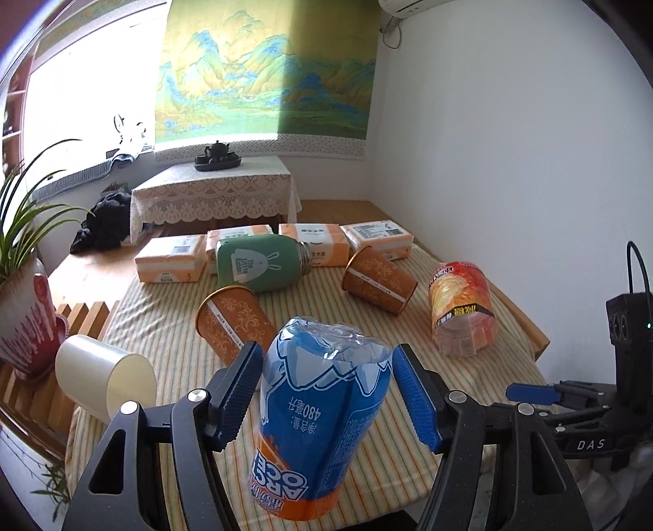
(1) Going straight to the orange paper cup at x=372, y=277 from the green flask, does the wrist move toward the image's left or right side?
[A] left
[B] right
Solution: B
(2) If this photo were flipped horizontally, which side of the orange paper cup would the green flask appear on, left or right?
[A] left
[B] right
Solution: B
